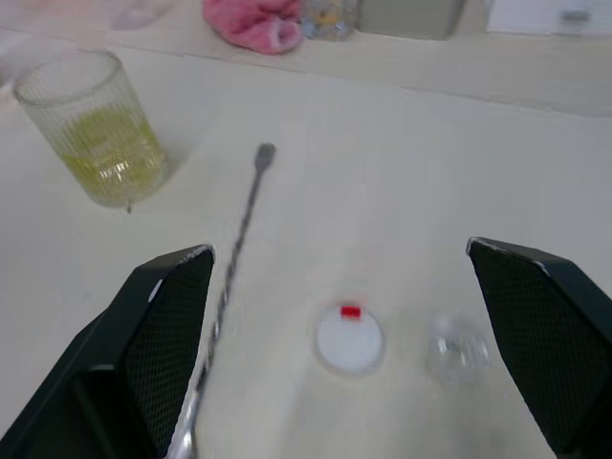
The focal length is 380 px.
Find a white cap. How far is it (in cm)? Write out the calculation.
Pixel: (350, 339)
Endpoints: (349, 304), (349, 373)
Size in pixels = 373 - 304 = 69 px
Real size ~ 3.9 cm
Distance from the camera = focal length * real size / size in pixels = 380 * 3.9 / 69 = 21.5 cm
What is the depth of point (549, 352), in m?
0.070
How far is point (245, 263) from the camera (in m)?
0.253
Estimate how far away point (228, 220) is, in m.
0.280
